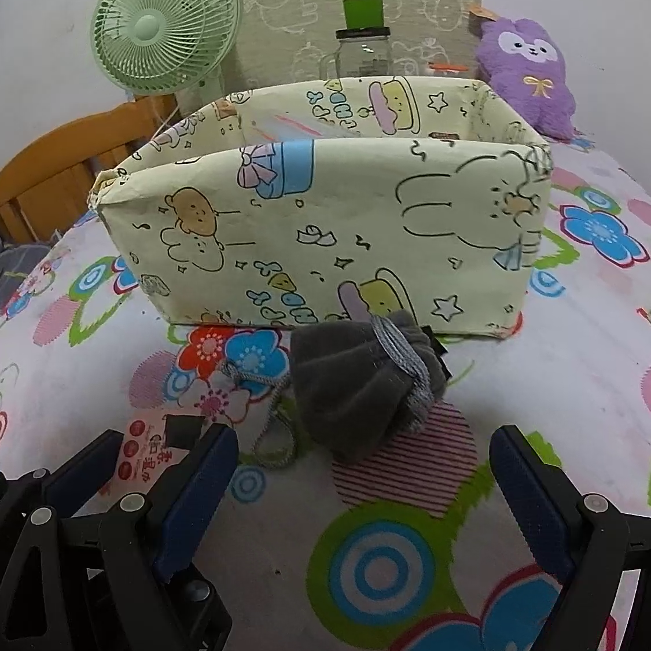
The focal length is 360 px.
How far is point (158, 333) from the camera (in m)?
0.19
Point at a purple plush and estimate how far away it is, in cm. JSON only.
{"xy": [528, 70], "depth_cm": 34.0}
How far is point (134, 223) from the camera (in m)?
0.13
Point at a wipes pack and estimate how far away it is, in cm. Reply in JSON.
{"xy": [140, 452], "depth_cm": 12.6}
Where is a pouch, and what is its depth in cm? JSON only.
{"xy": [360, 382], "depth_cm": 12.2}
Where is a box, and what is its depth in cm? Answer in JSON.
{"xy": [331, 226], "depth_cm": 12.6}
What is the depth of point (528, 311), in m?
0.18
